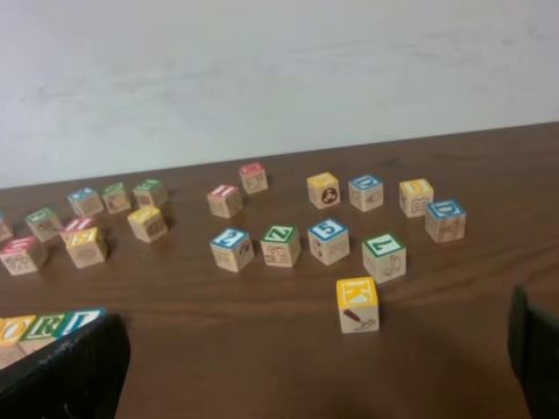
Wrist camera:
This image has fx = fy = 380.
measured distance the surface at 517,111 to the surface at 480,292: 40.4 cm
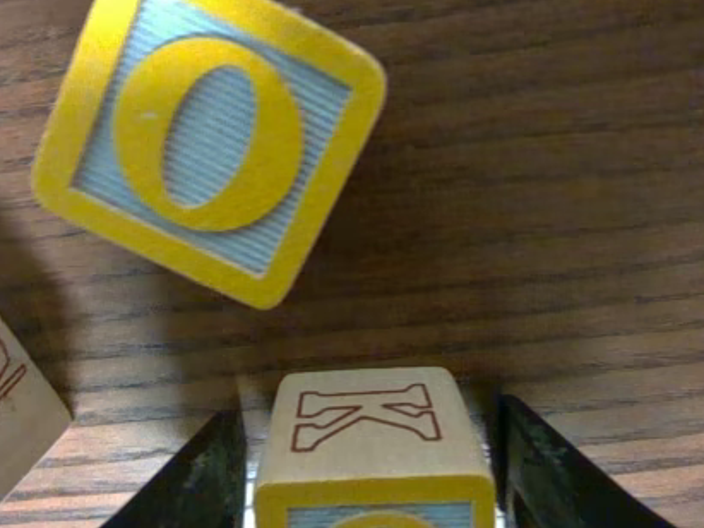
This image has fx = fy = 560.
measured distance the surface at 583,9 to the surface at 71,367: 10.1 cm
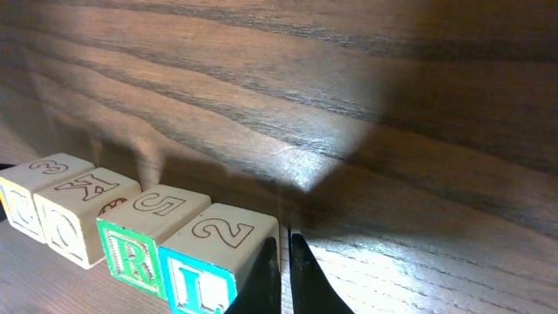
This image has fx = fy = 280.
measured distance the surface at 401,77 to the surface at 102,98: 12.1 cm
